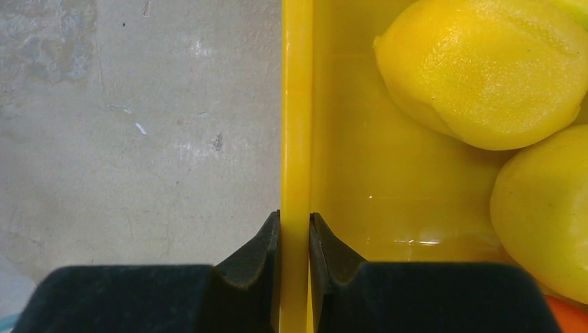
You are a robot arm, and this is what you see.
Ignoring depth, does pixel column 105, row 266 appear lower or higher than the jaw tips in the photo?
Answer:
lower
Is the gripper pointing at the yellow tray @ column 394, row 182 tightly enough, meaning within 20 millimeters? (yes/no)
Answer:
no
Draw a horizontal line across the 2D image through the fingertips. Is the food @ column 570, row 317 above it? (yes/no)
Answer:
no
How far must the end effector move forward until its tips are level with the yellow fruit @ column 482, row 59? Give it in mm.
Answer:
21 millimeters
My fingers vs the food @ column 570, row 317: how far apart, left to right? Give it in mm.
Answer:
120 millimeters right
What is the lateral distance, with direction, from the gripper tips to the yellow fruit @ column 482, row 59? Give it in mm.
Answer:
69 millimeters right
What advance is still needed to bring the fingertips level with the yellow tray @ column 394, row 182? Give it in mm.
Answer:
32 millimeters
